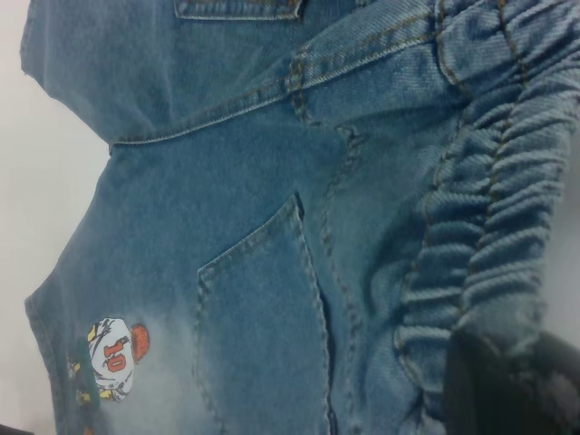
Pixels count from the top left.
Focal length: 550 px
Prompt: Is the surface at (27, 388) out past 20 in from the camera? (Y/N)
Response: Y

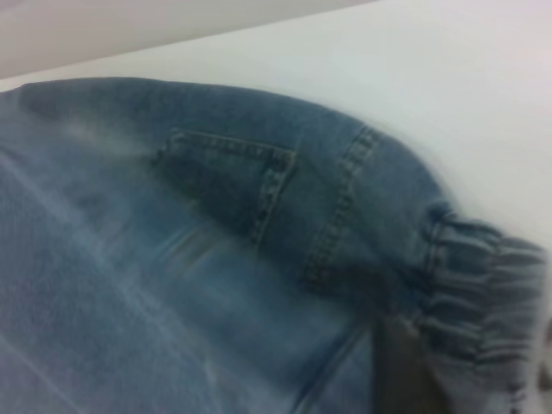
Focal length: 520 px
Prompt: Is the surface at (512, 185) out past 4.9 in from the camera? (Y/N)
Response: Y

